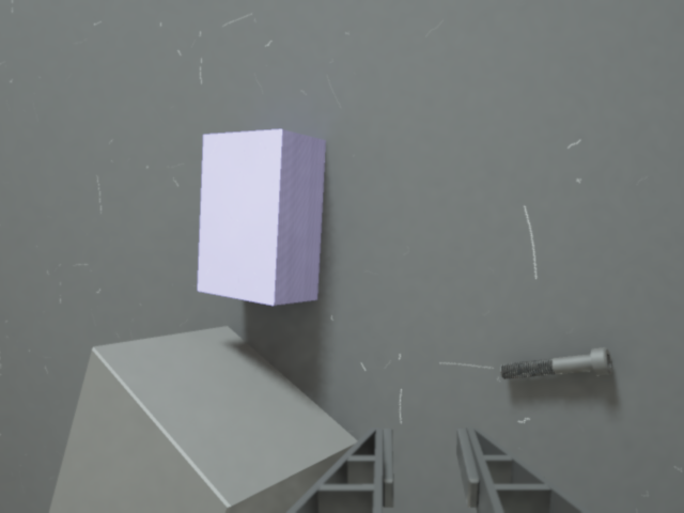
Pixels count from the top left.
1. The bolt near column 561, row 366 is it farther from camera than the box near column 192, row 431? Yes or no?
No.
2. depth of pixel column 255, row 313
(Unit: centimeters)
About 29.7 centimeters.
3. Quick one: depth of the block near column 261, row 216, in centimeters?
That's 24.9 centimeters.
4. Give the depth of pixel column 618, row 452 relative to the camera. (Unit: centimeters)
It's about 18.1 centimeters away.
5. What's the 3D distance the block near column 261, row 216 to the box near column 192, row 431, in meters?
The distance is about 0.097 meters.
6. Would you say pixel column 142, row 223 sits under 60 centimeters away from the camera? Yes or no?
Yes.
